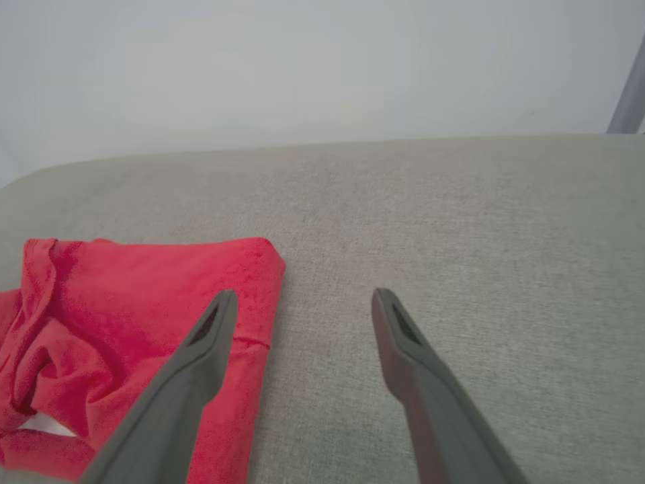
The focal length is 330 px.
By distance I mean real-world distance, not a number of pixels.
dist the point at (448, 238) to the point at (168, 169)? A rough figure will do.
0.35 meters
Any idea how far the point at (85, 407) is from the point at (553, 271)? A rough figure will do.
0.28 meters
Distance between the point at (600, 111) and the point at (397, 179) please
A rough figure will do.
0.37 meters
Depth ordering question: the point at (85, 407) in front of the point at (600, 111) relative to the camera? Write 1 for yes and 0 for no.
1
